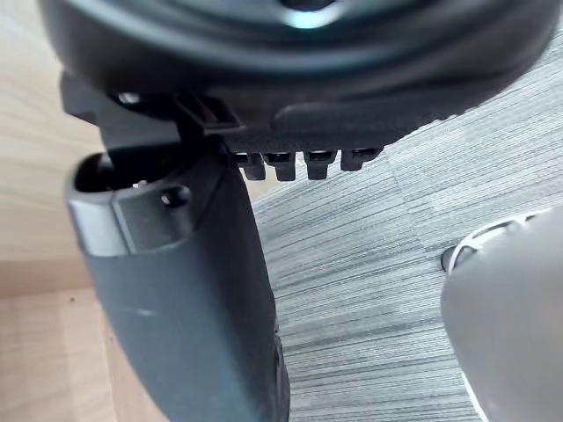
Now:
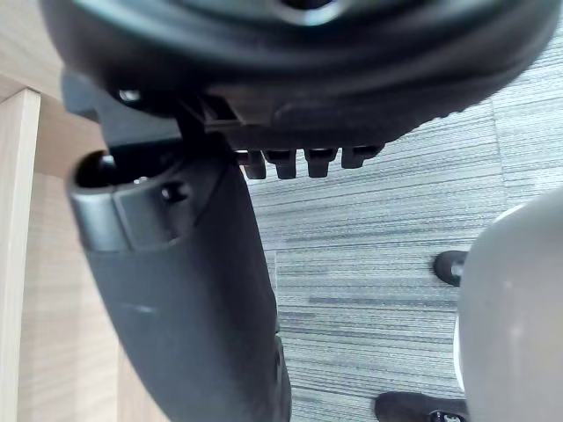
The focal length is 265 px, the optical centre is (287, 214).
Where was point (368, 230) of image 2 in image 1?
[312, 275]
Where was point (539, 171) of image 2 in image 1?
[434, 195]
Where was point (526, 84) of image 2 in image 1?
hidden
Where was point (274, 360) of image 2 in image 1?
on the gripper
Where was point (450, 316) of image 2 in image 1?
[398, 340]
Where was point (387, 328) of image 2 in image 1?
[349, 363]
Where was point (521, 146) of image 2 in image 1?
[414, 175]
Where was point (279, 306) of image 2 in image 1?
hidden
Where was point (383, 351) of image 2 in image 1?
[351, 385]
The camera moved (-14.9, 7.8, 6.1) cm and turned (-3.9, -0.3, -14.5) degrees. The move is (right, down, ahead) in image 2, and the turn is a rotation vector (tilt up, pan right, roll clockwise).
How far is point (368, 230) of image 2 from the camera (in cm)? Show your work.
In image 1: (312, 275)
Lens distortion: small
Without the rotation = (312, 275) rotated by (3.9, 0.3, 14.5) degrees = (299, 261)
Shift in x = 299 - 368 = -69 px
Pixels from centre = 299 - 287 = 12 px
Depth = (focal length · move right - pixels from centre · move ahead) / shift = (265 · (-14.9) - 12 · 6.1) / (-69) = (-3948.5 - 73.2) / (-69) = -4021.7 / (-69) = 58.3 cm
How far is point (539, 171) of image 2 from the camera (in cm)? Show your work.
In image 1: (434, 195)
Lens distortion: small
Without the rotation = (434, 195) rotated by (3.9, 0.3, 14.5) degrees = (439, 215)
Shift in x = 439 - 539 = -100 px
Pixels from centre = 439 - 287 = 152 px
Depth = (focal length · move right - pixels from centre · move ahead) / shift = (265 · (-14.9) - 152 · 6.1) / (-100) = (-3948.5 - 927.2) / (-100) = -4875.7 / (-100) = 48.8 cm
